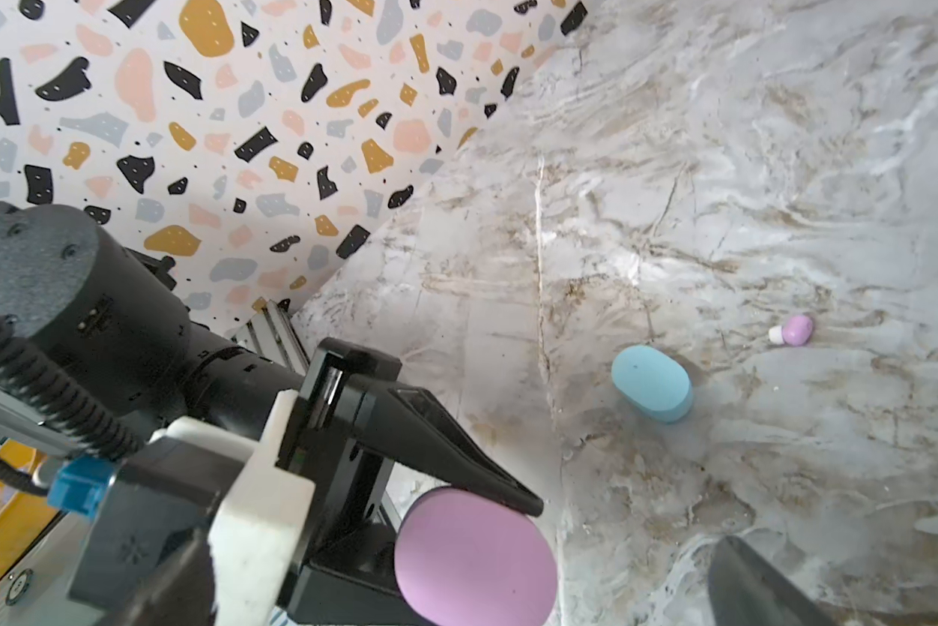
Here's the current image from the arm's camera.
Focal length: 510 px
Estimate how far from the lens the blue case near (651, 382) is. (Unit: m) 0.365 m.
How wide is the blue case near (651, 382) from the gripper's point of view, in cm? 4.2 cm.
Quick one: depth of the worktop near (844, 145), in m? 0.428 m.
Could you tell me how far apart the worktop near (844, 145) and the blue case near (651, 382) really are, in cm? 26.6 cm.
